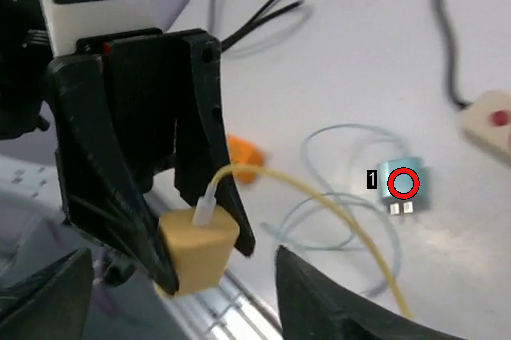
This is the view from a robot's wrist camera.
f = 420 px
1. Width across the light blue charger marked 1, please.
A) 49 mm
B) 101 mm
A
